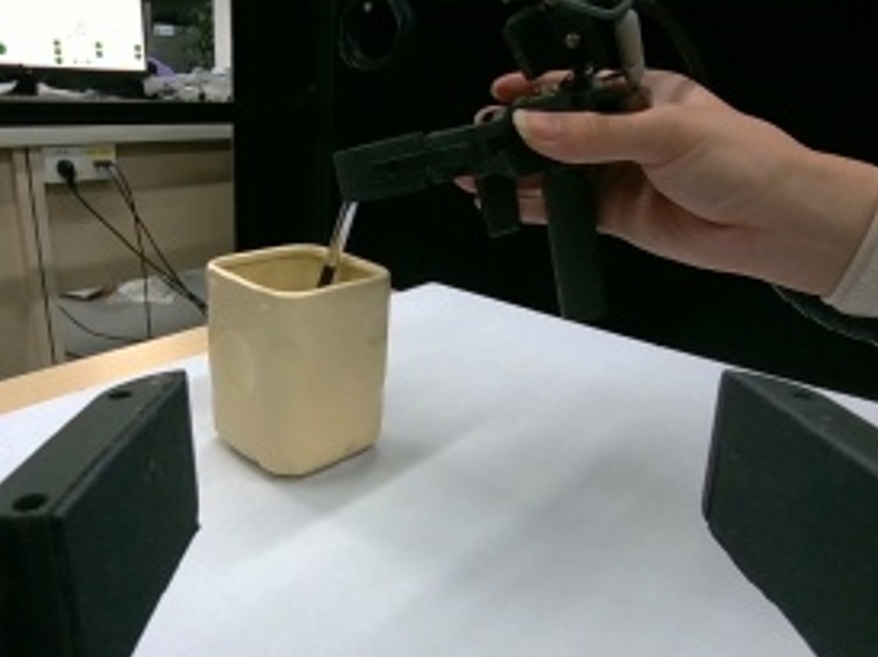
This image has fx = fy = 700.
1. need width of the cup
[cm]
9.7
